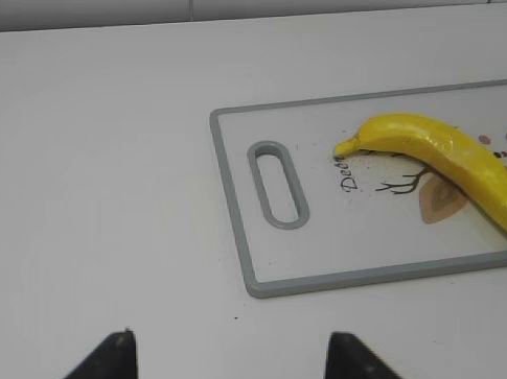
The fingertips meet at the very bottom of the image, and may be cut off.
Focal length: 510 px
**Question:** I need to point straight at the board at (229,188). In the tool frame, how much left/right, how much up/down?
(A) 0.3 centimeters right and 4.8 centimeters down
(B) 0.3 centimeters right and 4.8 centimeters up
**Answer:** (A) 0.3 centimeters right and 4.8 centimeters down

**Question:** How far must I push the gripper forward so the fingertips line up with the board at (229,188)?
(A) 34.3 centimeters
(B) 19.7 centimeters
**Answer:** (A) 34.3 centimeters

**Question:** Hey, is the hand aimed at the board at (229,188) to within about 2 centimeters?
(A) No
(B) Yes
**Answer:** (A) No

